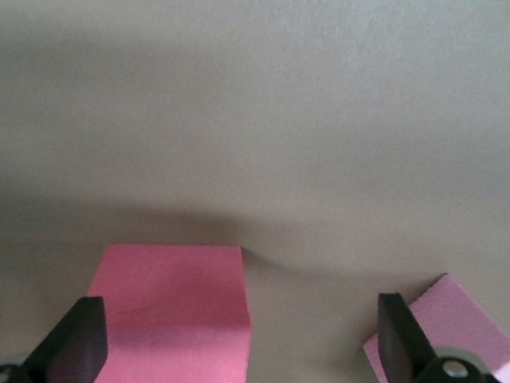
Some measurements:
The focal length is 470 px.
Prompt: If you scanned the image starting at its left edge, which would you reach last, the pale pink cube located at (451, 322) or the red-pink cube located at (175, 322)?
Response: the pale pink cube

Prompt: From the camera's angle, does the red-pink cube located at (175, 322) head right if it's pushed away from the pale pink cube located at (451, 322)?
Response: no

